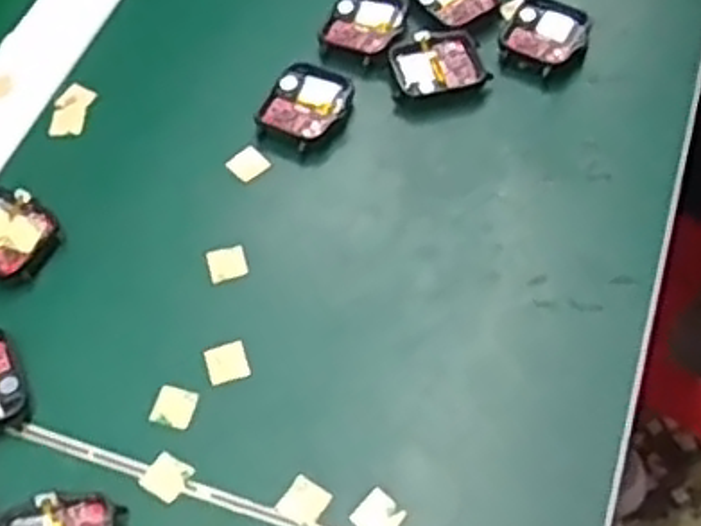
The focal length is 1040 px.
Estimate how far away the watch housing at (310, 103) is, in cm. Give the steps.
Opposite edges: (269, 92), (346, 124)
Physical size ≈ 4.0 cm
Apparent size = √((346 − 269)² + (124 − 92)²) = 83 px
Distance from the camera = focal length × physical size / apparent size = 1040 × 4.0 / 83 = 50.1 cm
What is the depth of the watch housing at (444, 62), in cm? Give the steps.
Opposite edges: (388, 66), (484, 66)
Physical size ≈ 4.7 cm
Apparent size = 484 − 388 = 96 px
Distance from the camera = focal length × physical size / apparent size = 1040 × 4.7 / 96 = 50.9 cm
